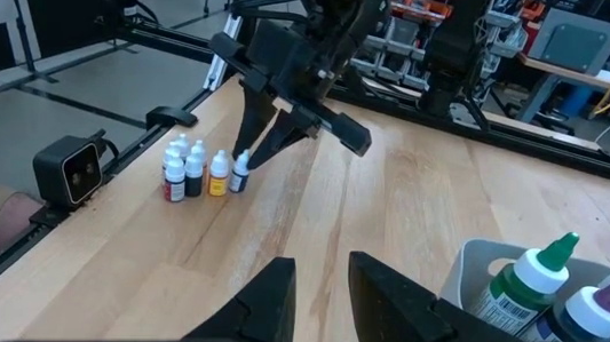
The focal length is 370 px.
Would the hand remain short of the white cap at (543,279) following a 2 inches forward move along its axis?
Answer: yes
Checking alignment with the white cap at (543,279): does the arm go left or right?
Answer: Easy: right.
